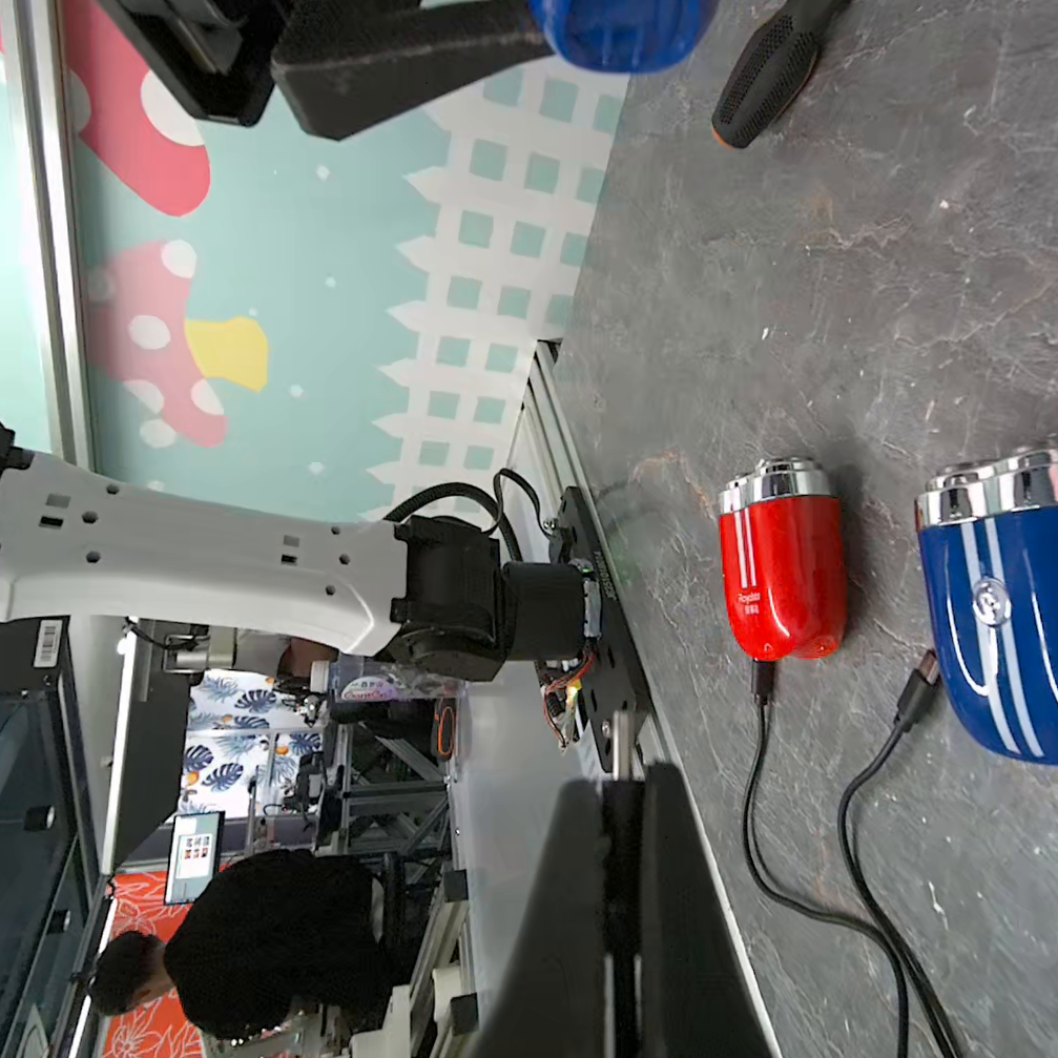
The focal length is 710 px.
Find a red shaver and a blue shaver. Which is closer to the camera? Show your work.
Red shaver: at (778, 507), depth: about 26.6 cm
Blue shaver: at (1043, 569), depth: about 16.4 cm
Depths: 16.4 < 26.6
Answer: blue shaver
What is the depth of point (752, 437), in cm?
34.5
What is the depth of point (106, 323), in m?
0.629
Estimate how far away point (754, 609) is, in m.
0.271
